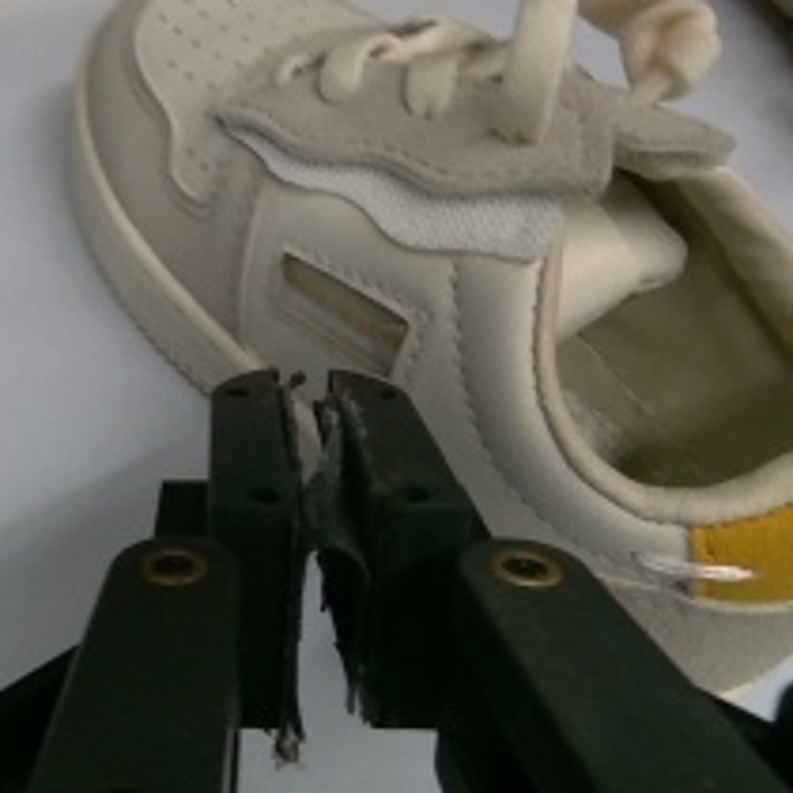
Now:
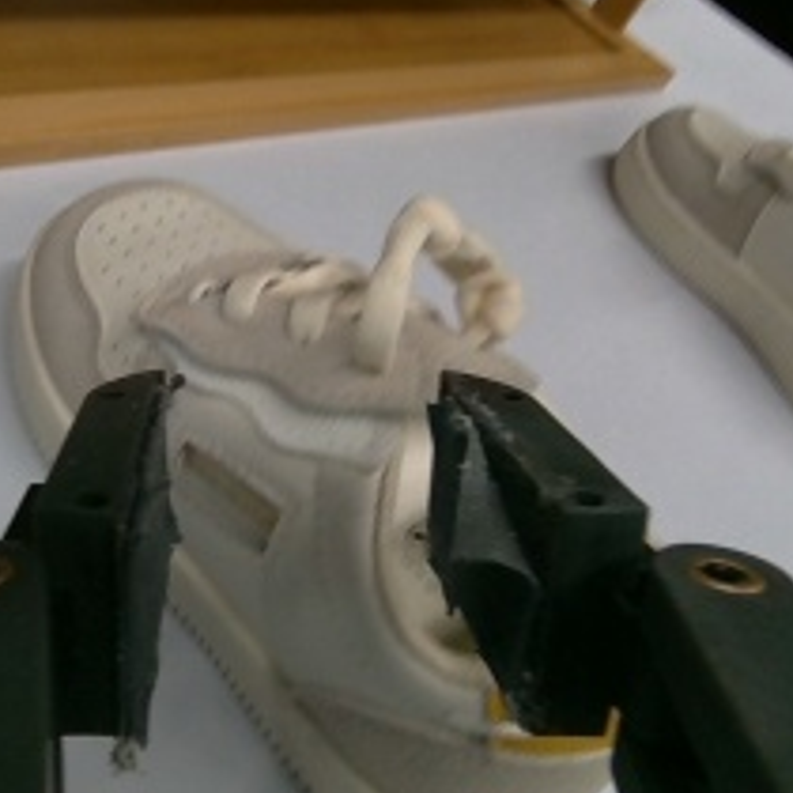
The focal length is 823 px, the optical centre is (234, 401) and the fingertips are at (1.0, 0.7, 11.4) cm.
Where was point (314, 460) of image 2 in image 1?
[449, 256]
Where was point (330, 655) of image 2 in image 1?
[487, 491]
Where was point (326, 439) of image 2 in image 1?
[464, 230]
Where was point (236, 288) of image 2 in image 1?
[333, 61]
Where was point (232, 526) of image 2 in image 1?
[346, 348]
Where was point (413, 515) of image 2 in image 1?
[584, 317]
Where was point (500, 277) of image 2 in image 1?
[682, 7]
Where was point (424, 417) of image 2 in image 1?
[595, 194]
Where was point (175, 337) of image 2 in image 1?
[263, 129]
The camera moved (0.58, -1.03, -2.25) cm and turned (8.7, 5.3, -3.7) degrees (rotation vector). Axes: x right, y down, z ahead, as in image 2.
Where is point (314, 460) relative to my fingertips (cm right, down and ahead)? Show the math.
Match in image 1: (449, 256)
Lens distortion: small
With the camera's turn undone = (449, 256) rotated by (-8.7, -5.3, 3.7) degrees = (372, 395)
Shift in y = 395 - 460 = -65 px
Pixels from centre = 395 - 401 = -6 px
Depth = (focal length * move down - pixels from centre * move ahead) / shift = (823 * (-1.03) - (-6) * (-2.25)) / (-65) = (-847.69 - 13.5) / (-65) = -861.19 / (-65) = 13.2 cm
Right of the camera = (x - centre x) * depth / focal length = (314 - 234) * 13.2 / 823 = 1.3 cm
Down from the camera = (y - centre y) * depth / focal length = (460 - 401) * 13.2 / 823 = 0.9 cm
Offset = (right, down, depth) - fingertips = (1.3, 0.9, 13.2) - (1.0, 0.7, 11.4) = (0.3, 0.2, 1.8) cm
Would the fingertips close on that exact spot? no
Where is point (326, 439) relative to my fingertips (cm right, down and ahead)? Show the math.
Match in image 1: (464, 230)
Lens distortion: small
With the camera's turn undone = (464, 230) rotated by (-8.7, -5.3, 3.7) degrees = (386, 372)
Shift in y = 372 - 439 = -67 px
Pixels from centre = 372 - 401 = -29 px
Depth = (focal length * move down - pixels from centre * move ahead) / shift = (823 * (-1.03) - (-29) * (-2.25)) / (-67) = (-847.69 - 65.25) / (-67) = -912.94 / (-67) = 13.6 cm
Right of the camera = (x - centre x) * depth / focal length = (326 - 234) * 13.6 / 823 = 1.5 cm
Down from the camera = (y - centre y) * depth / focal length = (439 - 401) * 13.6 / 823 = 0.6 cm
Offset = (right, down, depth) - fingertips = (1.5, 0.6, 13.6) - (1.0, 0.7, 11.4) = (0.5, -0.1, 2.2) cm
Would the fingertips close on that exact spot? no
